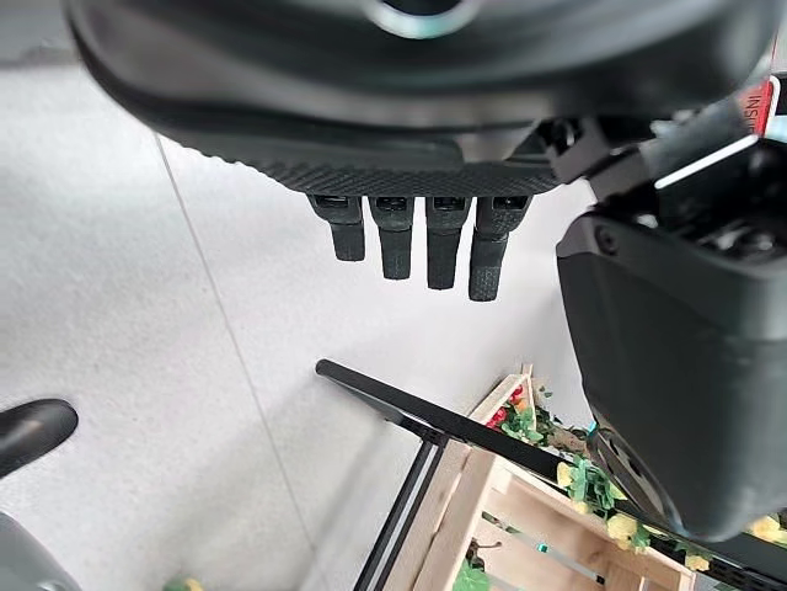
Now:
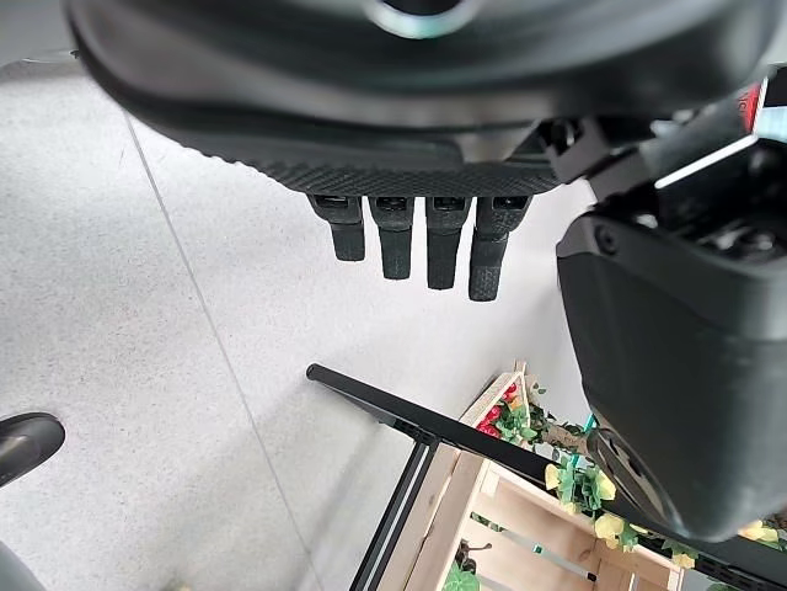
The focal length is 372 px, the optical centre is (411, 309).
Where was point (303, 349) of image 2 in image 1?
[312, 343]
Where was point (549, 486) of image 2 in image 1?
[560, 485]
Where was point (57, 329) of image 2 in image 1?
[73, 316]
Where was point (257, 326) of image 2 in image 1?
[269, 319]
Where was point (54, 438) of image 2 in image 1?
[67, 424]
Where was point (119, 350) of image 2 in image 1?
[134, 338]
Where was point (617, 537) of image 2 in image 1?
[630, 538]
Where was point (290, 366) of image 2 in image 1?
[300, 360]
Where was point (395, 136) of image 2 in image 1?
on the gripper
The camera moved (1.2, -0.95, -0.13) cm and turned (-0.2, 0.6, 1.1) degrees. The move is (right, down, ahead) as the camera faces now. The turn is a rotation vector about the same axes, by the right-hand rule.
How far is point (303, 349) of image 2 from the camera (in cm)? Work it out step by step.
Same point in image 1: (312, 343)
Lens distortion: small
Corrected for the turn = (312, 343) rotated by (0.2, -0.6, -1.1) degrees = (309, 344)
Shift in x = 309 - 303 = 6 px, too small to triangulate
Depth: about 70.1 cm
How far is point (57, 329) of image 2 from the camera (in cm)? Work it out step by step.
Same point in image 1: (73, 316)
Lens distortion: small
Corrected for the turn = (73, 316) rotated by (0.2, -0.6, -1.1) degrees = (66, 321)
Shift in x = 66 - 57 = 9 px, too small to triangulate
Depth: about 43.3 cm
